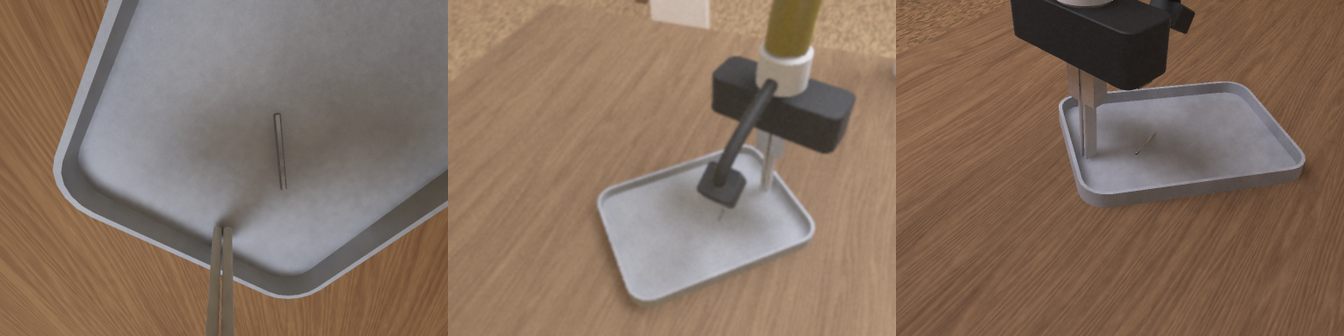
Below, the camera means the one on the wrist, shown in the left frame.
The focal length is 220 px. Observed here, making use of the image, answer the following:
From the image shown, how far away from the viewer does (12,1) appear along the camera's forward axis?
0.087 meters

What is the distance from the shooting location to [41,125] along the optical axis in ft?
0.365

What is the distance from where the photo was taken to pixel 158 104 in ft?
0.336

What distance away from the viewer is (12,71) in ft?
0.324

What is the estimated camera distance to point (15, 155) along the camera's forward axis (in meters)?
0.119

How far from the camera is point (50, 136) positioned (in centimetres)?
11.4

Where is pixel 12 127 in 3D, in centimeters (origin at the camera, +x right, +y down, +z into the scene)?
(-10.5, -2.0, 11.2)

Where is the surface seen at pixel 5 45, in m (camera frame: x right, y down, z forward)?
(-0.091, -0.051, 0.094)

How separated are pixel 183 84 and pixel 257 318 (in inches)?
7.87

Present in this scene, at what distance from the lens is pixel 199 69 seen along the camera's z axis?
0.311 ft

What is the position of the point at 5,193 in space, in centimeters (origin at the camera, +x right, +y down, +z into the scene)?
(-12.8, 1.5, 13.2)

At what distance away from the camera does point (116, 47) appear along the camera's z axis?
8.8 centimetres

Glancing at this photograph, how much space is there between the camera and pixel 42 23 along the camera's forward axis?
0.090 metres
